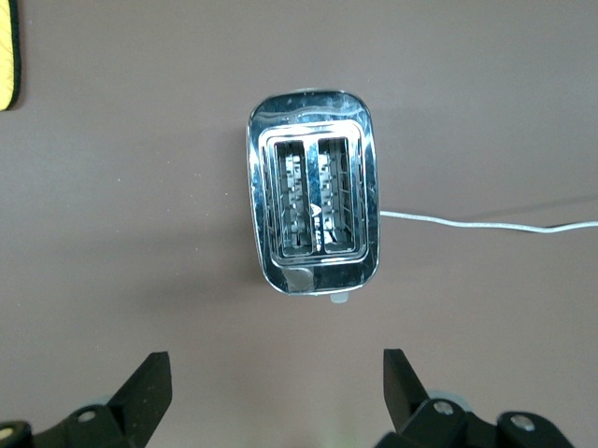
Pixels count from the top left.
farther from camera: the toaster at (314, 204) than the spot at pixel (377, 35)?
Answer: no
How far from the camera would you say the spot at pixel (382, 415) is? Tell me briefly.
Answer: Roughly 674mm from the viewpoint.
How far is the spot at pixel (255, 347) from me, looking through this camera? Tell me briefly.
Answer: Depth: 651mm.
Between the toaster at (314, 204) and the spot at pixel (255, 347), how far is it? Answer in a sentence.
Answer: They're about 334mm apart.
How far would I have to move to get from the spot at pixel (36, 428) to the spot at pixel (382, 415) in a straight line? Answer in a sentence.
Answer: My estimate is 640mm.
